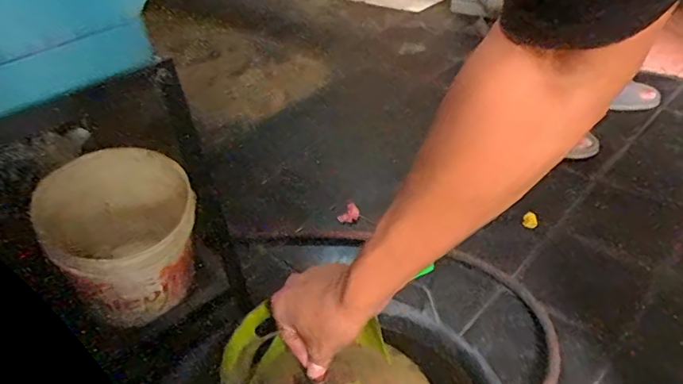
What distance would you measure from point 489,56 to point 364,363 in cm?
40.8

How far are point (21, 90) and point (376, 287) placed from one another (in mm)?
453

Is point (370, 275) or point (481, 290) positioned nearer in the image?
point (370, 275)

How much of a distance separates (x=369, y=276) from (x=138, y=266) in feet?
1.237

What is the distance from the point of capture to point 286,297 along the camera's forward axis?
49.4 centimetres

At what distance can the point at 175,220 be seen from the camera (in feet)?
2.947

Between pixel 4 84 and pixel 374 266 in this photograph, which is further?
pixel 4 84

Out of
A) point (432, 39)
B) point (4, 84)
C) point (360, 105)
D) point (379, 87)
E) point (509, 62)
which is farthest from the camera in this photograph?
point (432, 39)

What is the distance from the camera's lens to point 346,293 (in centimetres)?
43.6

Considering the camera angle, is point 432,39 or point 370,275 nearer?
point 370,275

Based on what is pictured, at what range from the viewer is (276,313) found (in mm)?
491

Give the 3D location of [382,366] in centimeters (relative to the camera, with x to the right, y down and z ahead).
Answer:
(4.7, 20.1, 61.7)

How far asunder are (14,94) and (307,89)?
128.5 cm

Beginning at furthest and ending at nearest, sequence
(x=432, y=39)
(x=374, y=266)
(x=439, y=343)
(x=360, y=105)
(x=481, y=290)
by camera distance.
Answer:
1. (x=432, y=39)
2. (x=360, y=105)
3. (x=481, y=290)
4. (x=439, y=343)
5. (x=374, y=266)

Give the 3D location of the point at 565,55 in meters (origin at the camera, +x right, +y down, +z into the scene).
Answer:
(0.122, -0.074, 0.290)

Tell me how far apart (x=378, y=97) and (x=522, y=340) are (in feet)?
3.191

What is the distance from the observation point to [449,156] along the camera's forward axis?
1.177 feet

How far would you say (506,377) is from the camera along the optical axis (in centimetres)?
83.1

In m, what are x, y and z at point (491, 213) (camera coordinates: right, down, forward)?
(0.106, 0.015, 0.378)

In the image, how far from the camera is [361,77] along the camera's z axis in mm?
1762

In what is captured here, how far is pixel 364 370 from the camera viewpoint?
23.89 inches

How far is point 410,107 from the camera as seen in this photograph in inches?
67.85

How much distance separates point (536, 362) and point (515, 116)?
631 millimetres
